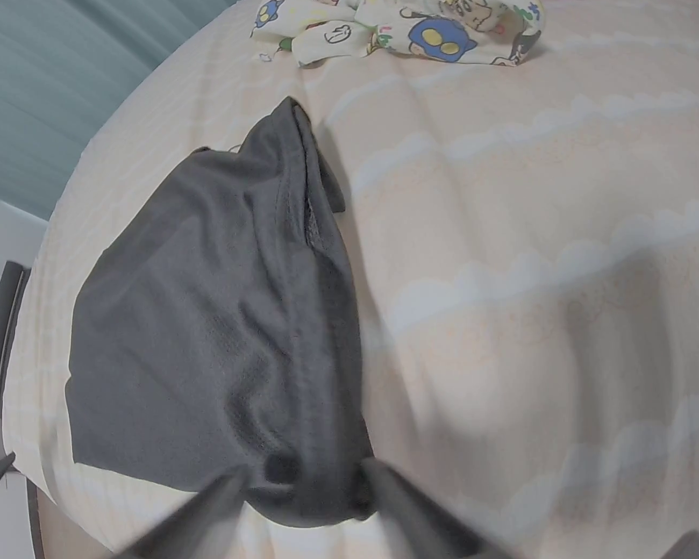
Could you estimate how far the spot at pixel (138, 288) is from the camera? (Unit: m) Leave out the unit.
0.177
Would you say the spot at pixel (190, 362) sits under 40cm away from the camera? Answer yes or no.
yes
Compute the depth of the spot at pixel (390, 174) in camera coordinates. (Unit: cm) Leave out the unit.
14.6
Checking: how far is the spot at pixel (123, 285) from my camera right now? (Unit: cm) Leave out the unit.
21.1
